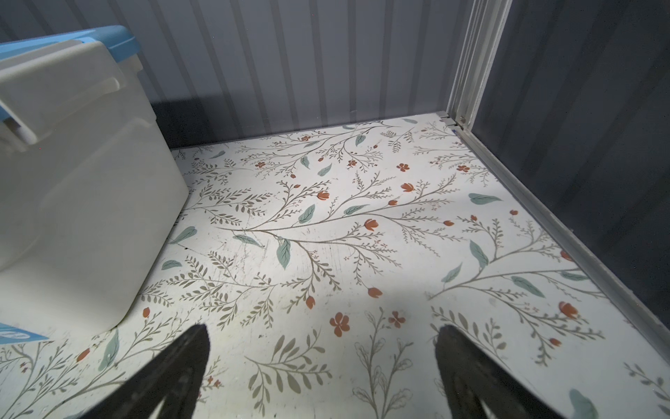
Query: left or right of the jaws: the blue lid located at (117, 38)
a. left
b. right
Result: a.
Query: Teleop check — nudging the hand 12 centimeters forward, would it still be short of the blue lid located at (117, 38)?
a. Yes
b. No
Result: a.
